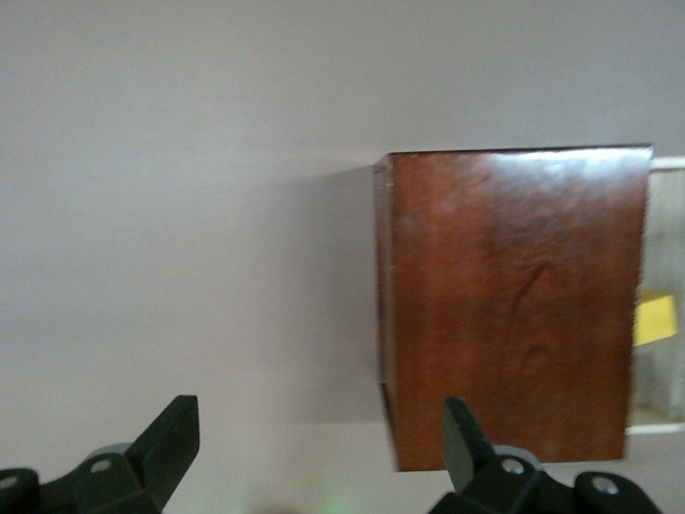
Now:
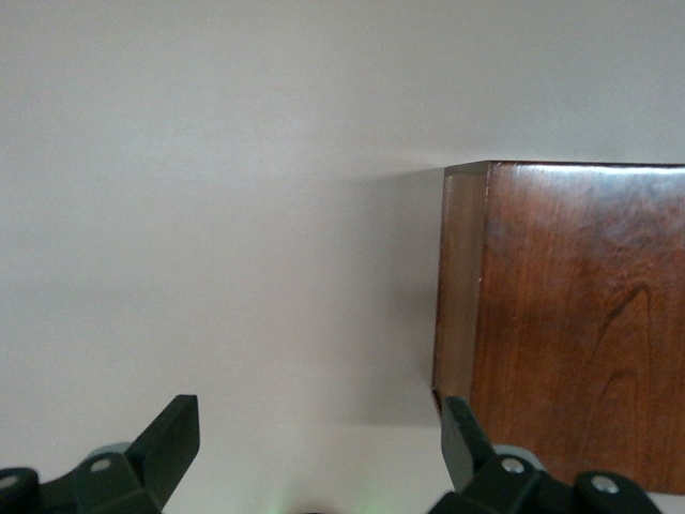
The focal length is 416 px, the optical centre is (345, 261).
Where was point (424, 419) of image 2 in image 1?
[373, 413]
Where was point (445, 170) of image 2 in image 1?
[373, 168]
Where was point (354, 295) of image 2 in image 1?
[296, 295]
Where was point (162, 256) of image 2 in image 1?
[103, 269]
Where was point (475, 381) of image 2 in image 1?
[398, 368]
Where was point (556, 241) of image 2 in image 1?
[460, 226]
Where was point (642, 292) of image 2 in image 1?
[547, 270]
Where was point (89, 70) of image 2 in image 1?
[15, 88]
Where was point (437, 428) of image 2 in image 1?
[384, 422]
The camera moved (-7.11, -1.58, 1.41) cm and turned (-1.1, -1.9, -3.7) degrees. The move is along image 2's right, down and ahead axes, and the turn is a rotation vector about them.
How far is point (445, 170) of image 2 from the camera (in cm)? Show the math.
In image 1: (373, 168)
Lens distortion: small
Corrected for the turn = (373, 168) rotated by (1.1, 1.9, 3.7) degrees = (393, 162)
Parallax in x = 393 - 445 = -52 px
Pixels from centre = 393 - 345 = 48 px
Depth = (focal length * move right - pixels from centre * move ahead) / parallax = (416 * (-7.11) - 48 * 1.41) / (-52) = (-2957.76 - 67.68) / (-52) = -3025.44 / (-52) = 58.2 cm
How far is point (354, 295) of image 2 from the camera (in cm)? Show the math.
In image 1: (296, 295)
Lens distortion: small
Corrected for the turn = (296, 295) rotated by (1.1, 1.9, 3.7) degrees = (308, 284)
Parallax in x = 308 - 354 = -46 px
Pixels from centre = 308 - 345 = -37 px
Depth = (focal length * move right - pixels from centre * move ahead) / parallax = (416 * (-7.11) - (-37) * 1.41) / (-46) = (-2957.76 - (-52.17)) / (-46) = -2905.59 / (-46) = 63.2 cm
